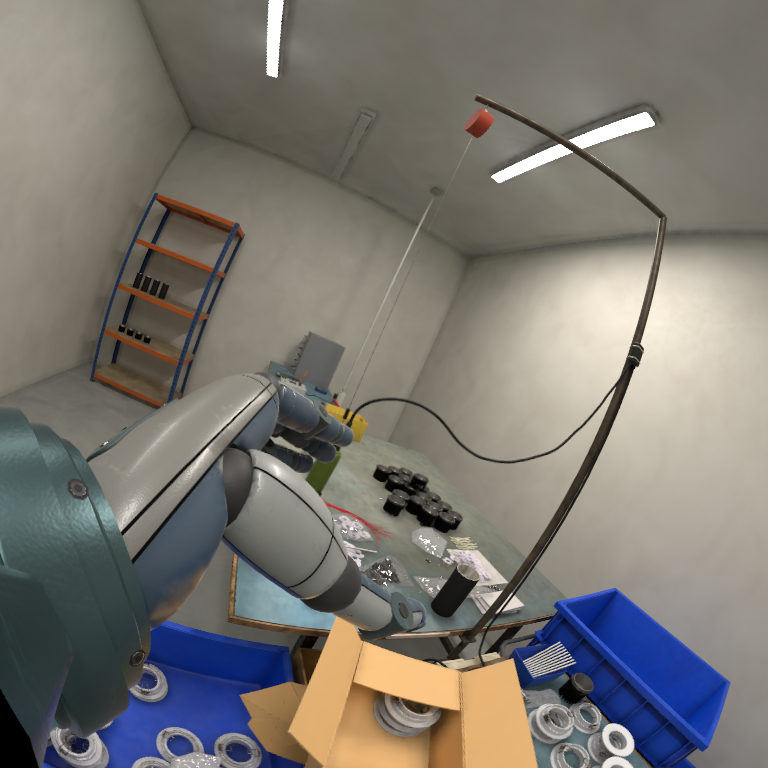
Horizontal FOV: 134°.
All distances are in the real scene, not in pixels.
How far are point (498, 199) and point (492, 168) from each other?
0.37 metres

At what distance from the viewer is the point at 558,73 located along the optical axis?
782mm

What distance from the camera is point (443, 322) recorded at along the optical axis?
11.764 feet

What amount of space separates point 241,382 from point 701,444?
167.9 centimetres

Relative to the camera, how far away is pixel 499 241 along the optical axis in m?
2.74

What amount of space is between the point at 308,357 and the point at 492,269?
1.99 metres

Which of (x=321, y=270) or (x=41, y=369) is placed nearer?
(x=41, y=369)

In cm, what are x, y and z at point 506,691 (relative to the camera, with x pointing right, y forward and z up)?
(18.8, 32.0, -47.2)

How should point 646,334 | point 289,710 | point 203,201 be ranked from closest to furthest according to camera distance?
point 289,710, point 646,334, point 203,201

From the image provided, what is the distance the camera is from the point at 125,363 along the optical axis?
8.711 ft

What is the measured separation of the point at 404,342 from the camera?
11.548 feet

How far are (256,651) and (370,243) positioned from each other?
333.9cm

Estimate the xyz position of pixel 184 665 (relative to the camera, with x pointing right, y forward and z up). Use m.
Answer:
(-0.486, 0.480, -0.686)

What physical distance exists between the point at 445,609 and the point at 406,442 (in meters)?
2.67

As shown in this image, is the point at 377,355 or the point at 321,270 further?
the point at 377,355

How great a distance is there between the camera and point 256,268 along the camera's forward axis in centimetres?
288.9

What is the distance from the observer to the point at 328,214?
9.720 ft

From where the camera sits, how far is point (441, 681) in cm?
37.3

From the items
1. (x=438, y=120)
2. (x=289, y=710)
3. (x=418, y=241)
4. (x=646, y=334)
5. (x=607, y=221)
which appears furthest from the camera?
(x=418, y=241)

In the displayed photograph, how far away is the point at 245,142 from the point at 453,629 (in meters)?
3.88

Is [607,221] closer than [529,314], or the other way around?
[607,221]

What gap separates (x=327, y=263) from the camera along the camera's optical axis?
3085 mm

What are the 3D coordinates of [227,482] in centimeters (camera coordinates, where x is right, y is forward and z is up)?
(-3.8, 7.0, -2.4)
